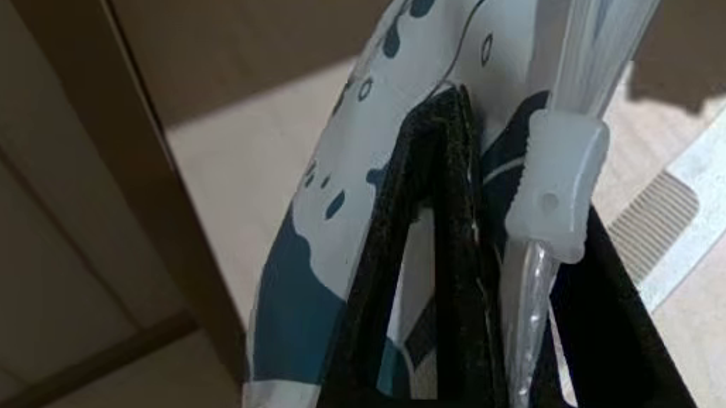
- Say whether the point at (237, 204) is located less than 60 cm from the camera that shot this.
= Yes.
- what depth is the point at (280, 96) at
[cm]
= 30.6
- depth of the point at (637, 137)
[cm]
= 30.0
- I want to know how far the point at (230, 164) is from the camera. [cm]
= 29.7
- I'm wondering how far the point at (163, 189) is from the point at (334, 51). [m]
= 0.073
